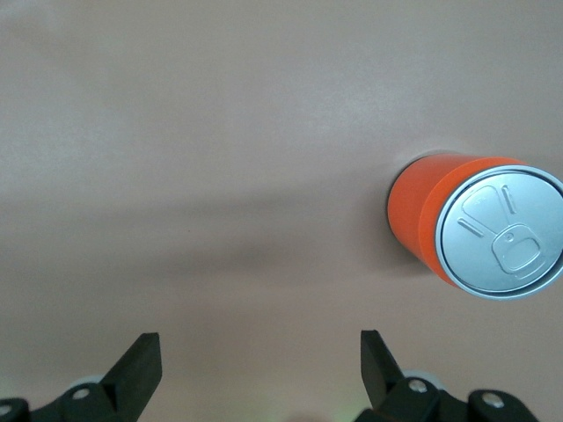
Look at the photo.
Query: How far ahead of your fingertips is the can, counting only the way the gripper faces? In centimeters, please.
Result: 23.6 cm
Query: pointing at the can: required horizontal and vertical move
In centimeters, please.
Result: right: 24.4 cm, up: 2.4 cm
